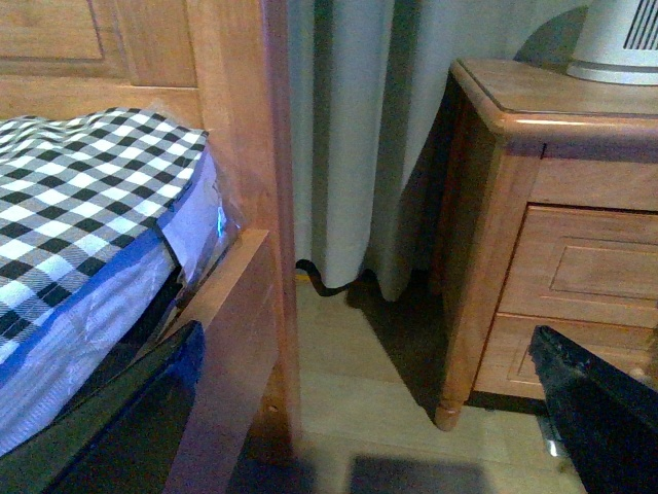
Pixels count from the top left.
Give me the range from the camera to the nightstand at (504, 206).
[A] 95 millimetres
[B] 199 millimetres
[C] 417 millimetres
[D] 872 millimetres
[C]
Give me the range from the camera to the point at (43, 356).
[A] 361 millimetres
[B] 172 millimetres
[B]
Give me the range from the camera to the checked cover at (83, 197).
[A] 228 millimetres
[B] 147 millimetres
[A]
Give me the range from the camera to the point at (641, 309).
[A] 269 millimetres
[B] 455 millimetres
[B]
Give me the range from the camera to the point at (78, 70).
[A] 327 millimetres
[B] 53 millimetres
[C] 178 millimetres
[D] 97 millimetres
[A]
